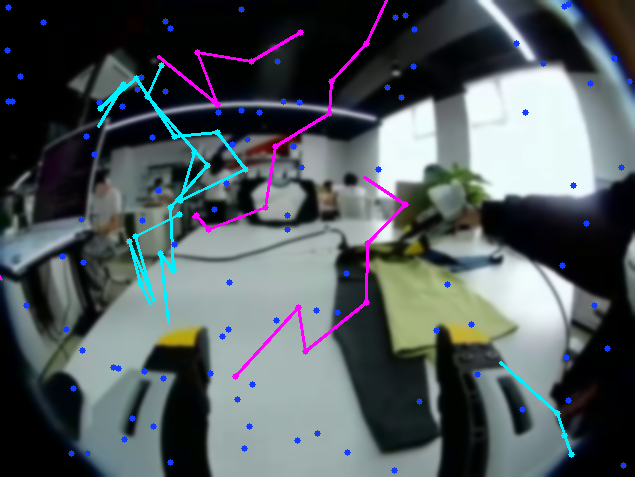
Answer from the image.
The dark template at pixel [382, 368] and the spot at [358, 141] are 5.50 metres apart.
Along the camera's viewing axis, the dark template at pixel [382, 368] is 0.17 metres out.
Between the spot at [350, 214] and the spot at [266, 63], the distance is 2.62 metres.
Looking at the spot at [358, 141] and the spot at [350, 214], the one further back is the spot at [358, 141].
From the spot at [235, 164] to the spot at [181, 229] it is 2.18 metres.
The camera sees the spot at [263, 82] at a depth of 2.75 metres.
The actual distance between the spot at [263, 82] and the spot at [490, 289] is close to 3.89 metres.
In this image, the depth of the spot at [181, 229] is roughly 3.27 metres.
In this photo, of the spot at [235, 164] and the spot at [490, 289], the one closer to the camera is the spot at [490, 289].
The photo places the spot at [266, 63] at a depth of 2.17 metres.
